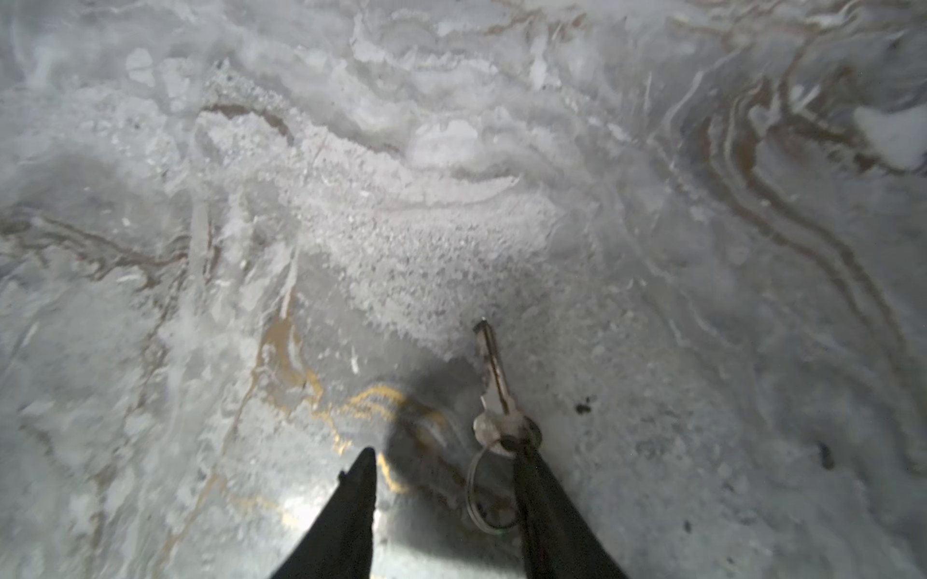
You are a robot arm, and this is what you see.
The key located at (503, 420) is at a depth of 10 cm.
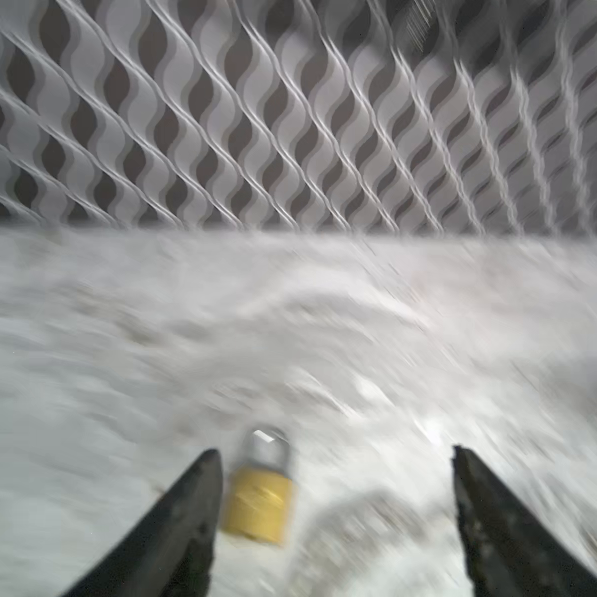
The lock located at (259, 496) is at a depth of 24 cm.
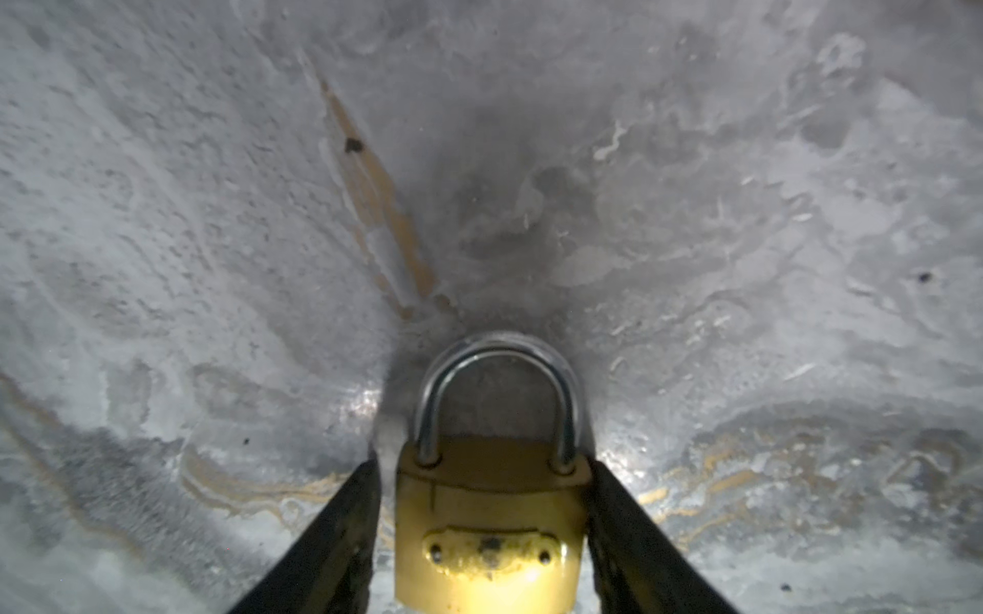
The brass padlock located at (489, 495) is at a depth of 8 cm.
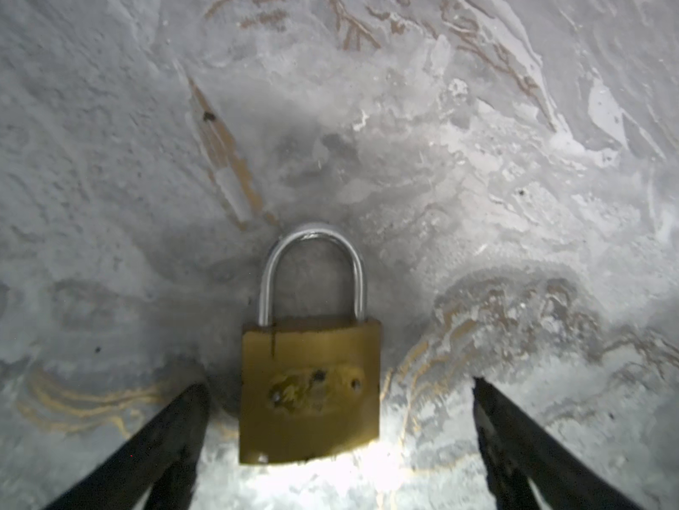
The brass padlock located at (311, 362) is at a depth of 9 cm.
